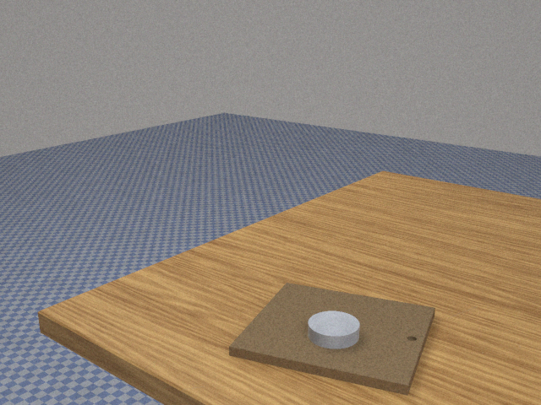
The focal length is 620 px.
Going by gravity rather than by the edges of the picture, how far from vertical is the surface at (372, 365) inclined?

90 degrees.

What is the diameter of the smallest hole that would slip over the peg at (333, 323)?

52 millimeters.

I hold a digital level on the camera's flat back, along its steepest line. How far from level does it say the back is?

72 degrees.

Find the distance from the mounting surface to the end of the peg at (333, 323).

14 millimeters.

